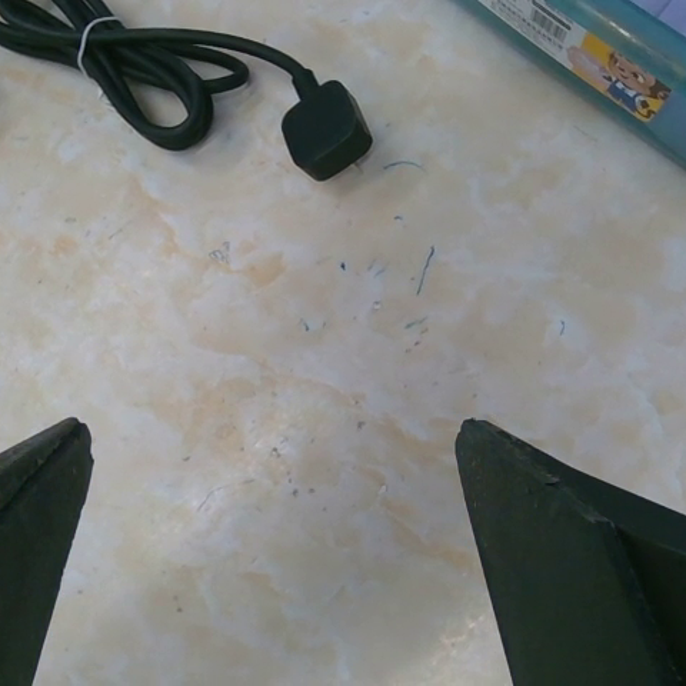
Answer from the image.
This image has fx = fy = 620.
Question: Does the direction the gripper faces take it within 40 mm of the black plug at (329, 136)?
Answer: Yes

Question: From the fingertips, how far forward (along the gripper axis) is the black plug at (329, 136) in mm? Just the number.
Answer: 165

